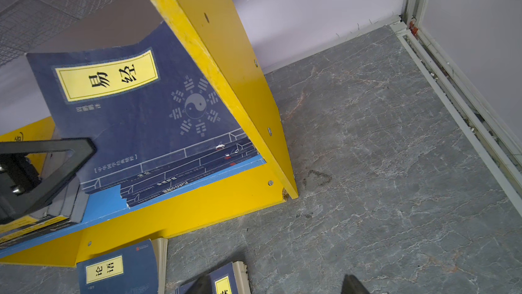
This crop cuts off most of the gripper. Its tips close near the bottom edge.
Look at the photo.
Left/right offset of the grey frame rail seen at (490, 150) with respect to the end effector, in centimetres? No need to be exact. About 32 cm to the right, I think.
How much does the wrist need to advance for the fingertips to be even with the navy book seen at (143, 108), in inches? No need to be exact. Estimated 6 in.
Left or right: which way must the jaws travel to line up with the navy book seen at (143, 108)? From what I can see, left.
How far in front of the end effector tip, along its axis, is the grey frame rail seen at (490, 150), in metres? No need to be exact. About 0.23 m.
